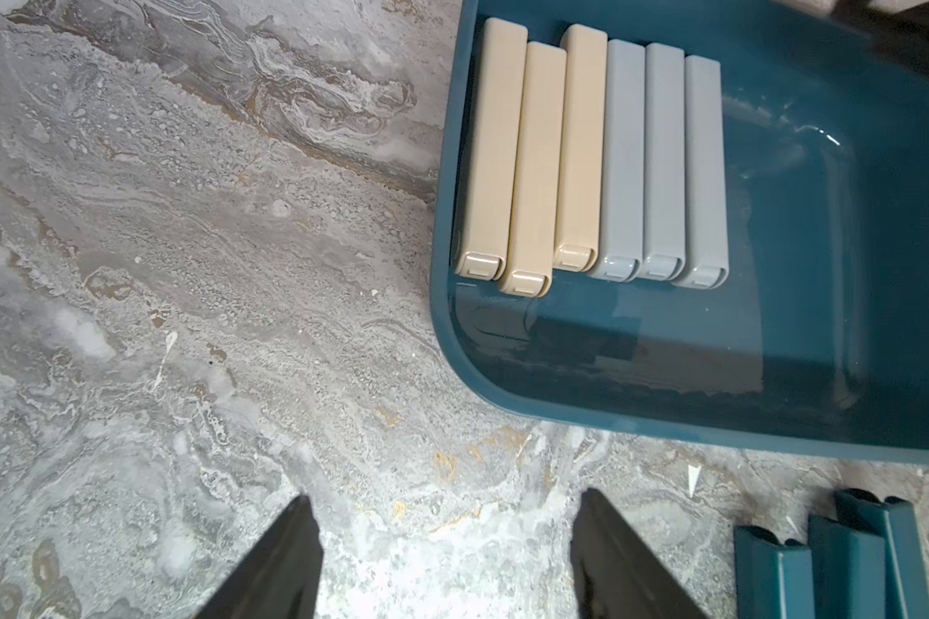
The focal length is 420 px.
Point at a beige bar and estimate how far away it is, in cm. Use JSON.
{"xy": [502, 58], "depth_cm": 24.4}
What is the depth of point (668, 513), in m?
0.268
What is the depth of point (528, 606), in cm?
24.0
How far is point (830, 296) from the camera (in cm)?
31.2
